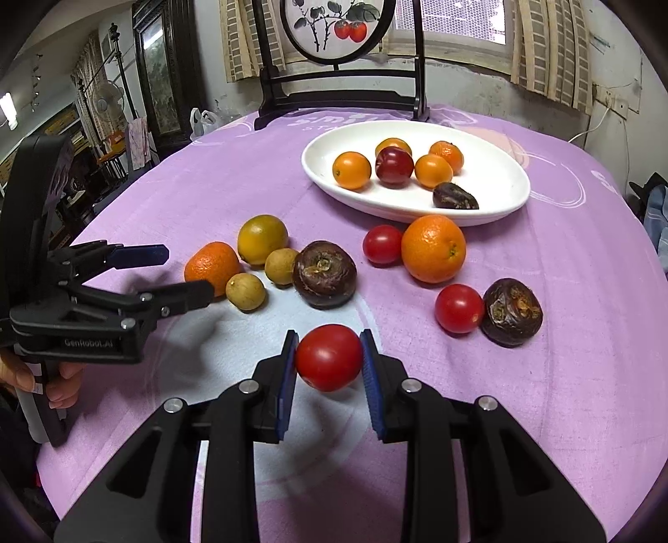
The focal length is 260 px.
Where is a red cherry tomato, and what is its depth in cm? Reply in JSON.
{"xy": [329, 358], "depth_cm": 9.8}
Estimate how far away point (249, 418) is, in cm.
6.4
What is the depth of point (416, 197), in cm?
22.9
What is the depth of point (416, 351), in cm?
13.8
